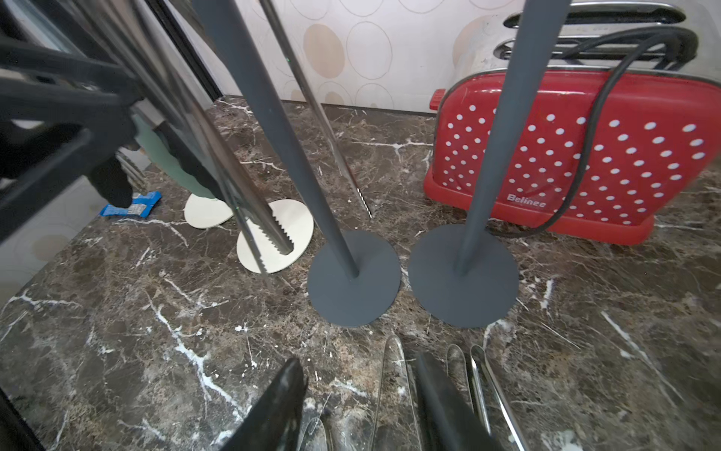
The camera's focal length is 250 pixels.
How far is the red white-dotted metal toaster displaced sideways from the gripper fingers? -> 25.7 cm right.
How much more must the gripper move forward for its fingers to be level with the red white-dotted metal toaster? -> Around 16.5 cm.
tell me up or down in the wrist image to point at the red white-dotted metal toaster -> Up.
